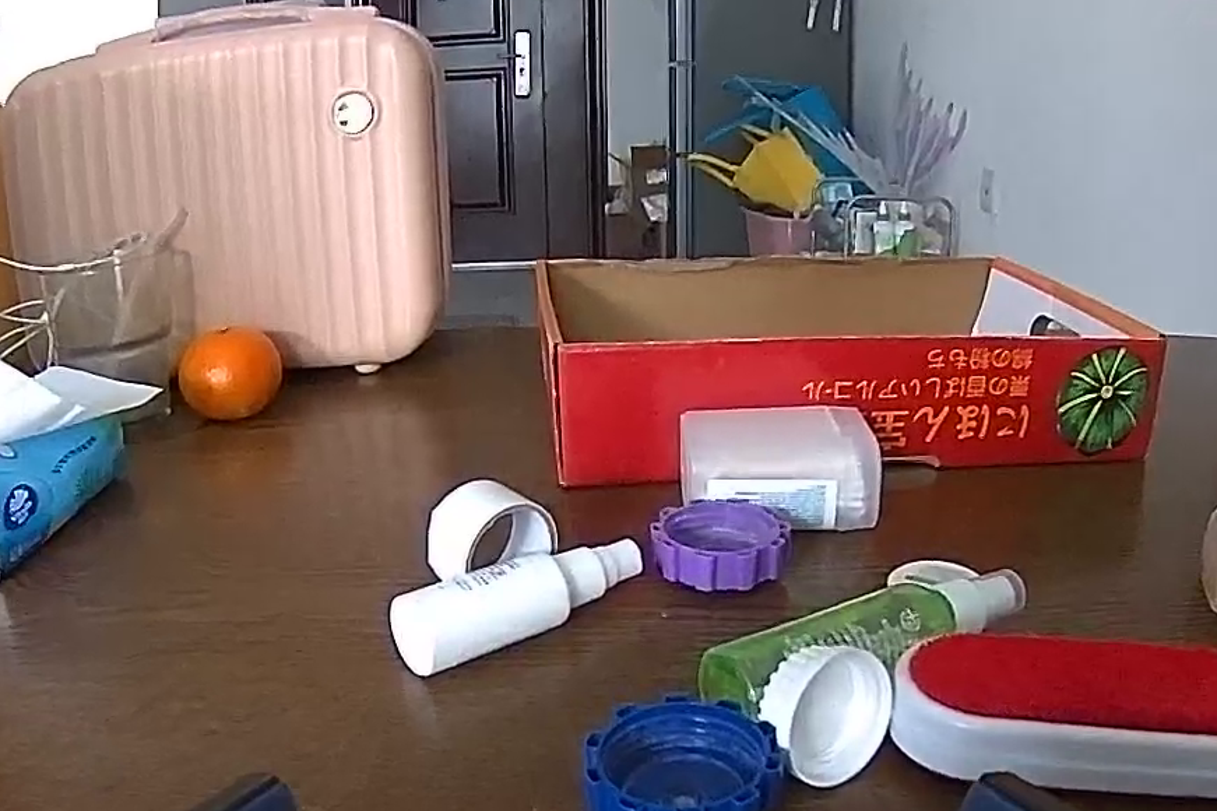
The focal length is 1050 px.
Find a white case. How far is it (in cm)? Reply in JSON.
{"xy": [778, 469], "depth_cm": 43.4}
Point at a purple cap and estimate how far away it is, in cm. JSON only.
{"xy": [718, 546], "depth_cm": 40.0}
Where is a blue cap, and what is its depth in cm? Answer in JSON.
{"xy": [676, 776], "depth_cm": 28.9}
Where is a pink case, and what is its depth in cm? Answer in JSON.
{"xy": [234, 196], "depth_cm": 60.8}
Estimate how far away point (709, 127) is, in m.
2.982
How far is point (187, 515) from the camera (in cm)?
47.5
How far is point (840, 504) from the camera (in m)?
0.438
